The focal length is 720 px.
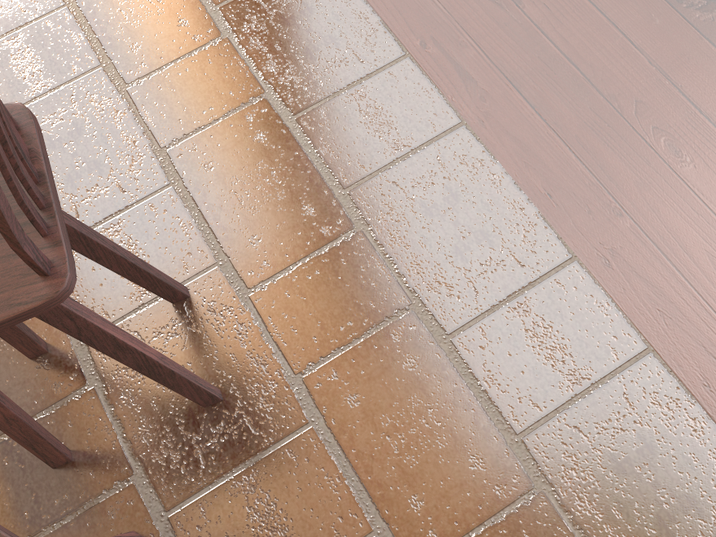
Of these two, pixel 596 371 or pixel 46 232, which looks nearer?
pixel 46 232

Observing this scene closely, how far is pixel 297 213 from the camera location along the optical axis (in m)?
2.04

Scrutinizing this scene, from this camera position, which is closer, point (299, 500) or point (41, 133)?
point (41, 133)

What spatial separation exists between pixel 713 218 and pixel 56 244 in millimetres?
1656

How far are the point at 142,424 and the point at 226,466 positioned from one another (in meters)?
0.25

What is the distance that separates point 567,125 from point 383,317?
790 millimetres

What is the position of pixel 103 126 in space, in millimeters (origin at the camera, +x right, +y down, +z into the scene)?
(-778, -433, 2206)

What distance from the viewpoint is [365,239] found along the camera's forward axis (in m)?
1.99

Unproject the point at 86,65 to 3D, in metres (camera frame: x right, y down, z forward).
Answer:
(-0.86, -0.65, 2.30)

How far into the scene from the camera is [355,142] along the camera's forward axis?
6.95ft

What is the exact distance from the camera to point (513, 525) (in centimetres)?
169

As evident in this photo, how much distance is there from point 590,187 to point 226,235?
1.03 metres

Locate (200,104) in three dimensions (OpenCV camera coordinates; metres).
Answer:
(-0.48, -0.50, 2.21)

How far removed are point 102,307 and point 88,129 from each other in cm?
59

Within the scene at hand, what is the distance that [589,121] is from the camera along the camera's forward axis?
2.09 meters

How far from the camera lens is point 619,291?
6.18ft

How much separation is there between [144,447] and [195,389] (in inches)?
9.4

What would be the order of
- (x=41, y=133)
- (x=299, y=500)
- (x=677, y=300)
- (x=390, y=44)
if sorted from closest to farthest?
(x=41, y=133) → (x=299, y=500) → (x=677, y=300) → (x=390, y=44)

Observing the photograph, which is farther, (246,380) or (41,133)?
(246,380)

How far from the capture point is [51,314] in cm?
124

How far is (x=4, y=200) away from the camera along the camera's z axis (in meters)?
0.87

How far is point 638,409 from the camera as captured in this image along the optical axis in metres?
1.77

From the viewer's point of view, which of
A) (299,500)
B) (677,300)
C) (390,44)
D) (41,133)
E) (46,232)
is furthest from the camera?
(390,44)
